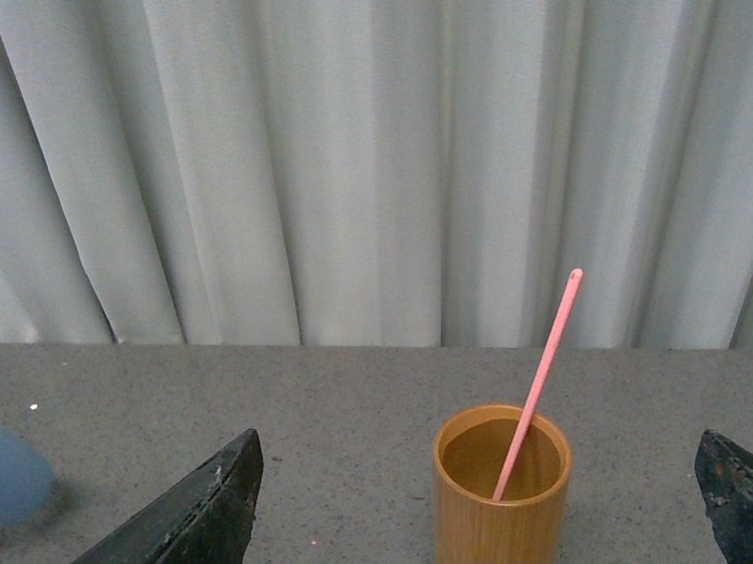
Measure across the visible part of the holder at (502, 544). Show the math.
Real size ~ 7.2 cm
Edges: (436, 519), (561, 519)
Size in pixels = 561 - 436 = 125 px
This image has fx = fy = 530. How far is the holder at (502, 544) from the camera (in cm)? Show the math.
Depth = focal length * real size / size in pixels = 530 * 7.2 / 125 = 30.5 cm
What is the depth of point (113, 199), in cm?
54.4
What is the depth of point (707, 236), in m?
0.583
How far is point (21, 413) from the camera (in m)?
0.539
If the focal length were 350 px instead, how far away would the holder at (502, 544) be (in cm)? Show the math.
Depth = focal length * real size / size in pixels = 350 * 7.2 / 125 = 20.2 cm
